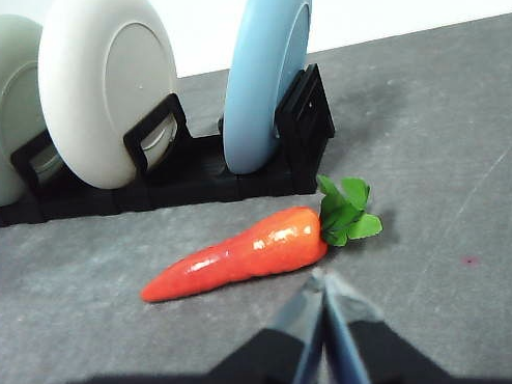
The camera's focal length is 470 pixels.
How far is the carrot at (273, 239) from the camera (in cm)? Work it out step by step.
Physical span ~ 17.6 cm
Edges: (146, 300), (367, 195)
Span in the image = sqrt((367 - 146)**2 + (300 - 195)**2) = 245 px
Distance from the camera = focal length * physical span / span in the image = 470 * 17.6 / 245 = 33.8 cm
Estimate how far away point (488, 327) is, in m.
0.256
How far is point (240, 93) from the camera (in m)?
0.337
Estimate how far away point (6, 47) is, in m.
0.417
